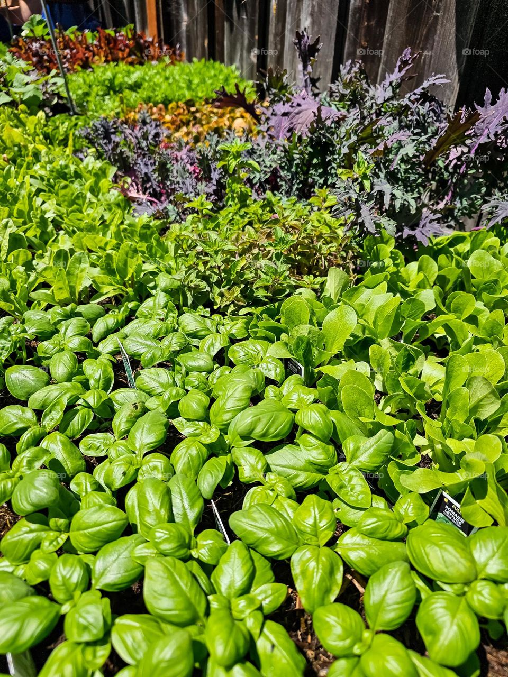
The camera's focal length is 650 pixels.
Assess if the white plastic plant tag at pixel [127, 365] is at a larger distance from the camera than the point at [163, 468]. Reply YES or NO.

YES

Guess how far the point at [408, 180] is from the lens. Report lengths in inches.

34.5

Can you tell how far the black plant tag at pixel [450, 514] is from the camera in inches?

22.4

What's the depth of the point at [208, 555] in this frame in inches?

20.6

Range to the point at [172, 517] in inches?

20.9

